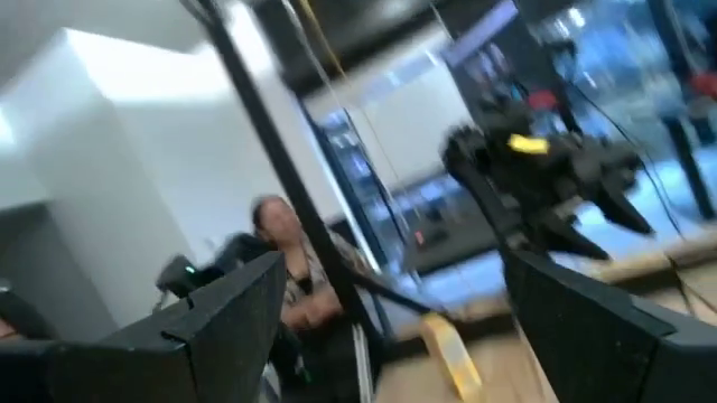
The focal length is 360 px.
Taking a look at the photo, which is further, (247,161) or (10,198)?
(247,161)

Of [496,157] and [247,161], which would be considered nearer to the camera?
[496,157]

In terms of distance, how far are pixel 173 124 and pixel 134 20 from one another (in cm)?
68.4

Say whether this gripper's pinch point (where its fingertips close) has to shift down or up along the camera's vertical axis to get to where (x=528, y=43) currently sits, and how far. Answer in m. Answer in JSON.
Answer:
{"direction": "up", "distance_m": 0.554}

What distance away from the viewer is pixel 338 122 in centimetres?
330.9

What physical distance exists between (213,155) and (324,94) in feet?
4.211

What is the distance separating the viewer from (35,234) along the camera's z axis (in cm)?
195.8

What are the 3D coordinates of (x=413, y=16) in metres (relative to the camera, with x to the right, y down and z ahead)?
(0.397, -1.517, 2.956)

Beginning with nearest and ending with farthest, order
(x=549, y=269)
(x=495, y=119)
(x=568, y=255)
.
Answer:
(x=549, y=269), (x=568, y=255), (x=495, y=119)

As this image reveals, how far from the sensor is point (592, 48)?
281.7 cm

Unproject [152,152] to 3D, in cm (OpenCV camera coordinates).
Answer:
(-117.0, -27.0, 198.9)

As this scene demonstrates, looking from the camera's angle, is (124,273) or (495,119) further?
(124,273)

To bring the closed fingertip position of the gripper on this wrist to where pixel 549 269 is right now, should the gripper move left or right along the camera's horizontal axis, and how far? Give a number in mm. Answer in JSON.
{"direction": "right", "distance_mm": 34}

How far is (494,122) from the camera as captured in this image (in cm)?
45.1

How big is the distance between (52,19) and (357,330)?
2435 millimetres

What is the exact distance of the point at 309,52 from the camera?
126.35 inches

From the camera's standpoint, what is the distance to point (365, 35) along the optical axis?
10.065ft

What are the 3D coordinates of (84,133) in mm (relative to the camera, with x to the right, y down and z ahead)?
(-1509, -366, 1933)

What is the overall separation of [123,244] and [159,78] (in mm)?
1021

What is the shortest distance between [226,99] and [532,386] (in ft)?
8.731

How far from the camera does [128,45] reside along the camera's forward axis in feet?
6.975

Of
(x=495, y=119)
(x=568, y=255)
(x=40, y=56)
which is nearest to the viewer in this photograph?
(x=568, y=255)

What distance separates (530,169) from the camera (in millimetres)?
442

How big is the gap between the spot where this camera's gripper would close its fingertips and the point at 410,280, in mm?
1071

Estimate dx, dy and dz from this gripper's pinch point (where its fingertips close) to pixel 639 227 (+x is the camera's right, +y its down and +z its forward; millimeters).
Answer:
(271, 8, 261)

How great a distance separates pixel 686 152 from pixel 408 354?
2.488 metres

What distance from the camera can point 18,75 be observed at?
6.389ft
